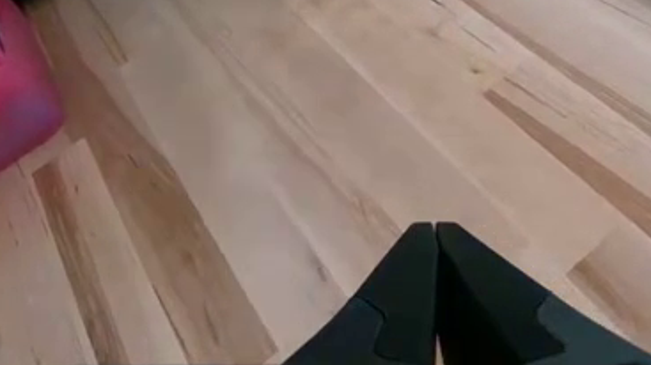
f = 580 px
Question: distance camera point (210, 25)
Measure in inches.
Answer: 18.1 in

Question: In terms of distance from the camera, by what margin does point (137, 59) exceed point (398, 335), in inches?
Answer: 15.8 in

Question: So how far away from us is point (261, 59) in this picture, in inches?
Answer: 16.6 in

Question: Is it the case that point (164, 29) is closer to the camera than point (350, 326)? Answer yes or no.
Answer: no

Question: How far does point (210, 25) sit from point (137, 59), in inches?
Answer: 2.5 in

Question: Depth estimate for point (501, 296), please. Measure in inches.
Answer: 2.9 in

